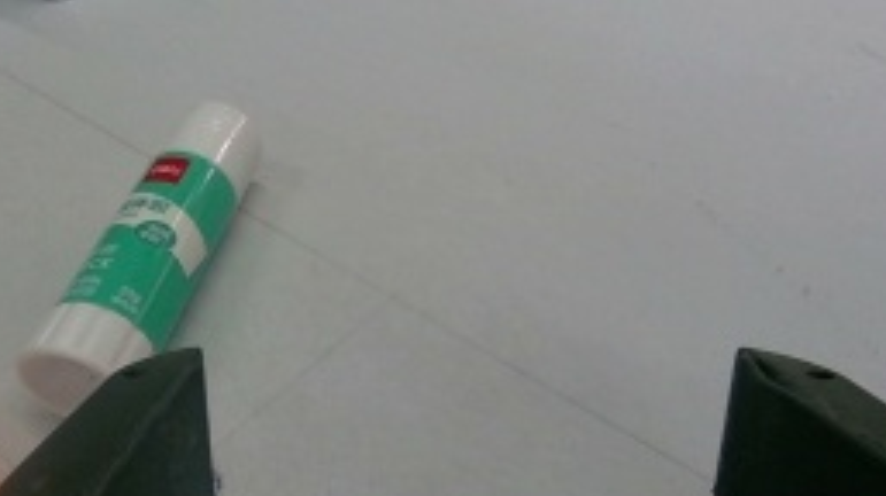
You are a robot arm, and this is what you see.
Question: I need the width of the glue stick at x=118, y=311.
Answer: The glue stick at x=118, y=311 has a width of 2.4 centimeters.

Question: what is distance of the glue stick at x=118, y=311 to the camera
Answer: The camera sees the glue stick at x=118, y=311 at a depth of 15.9 centimeters.

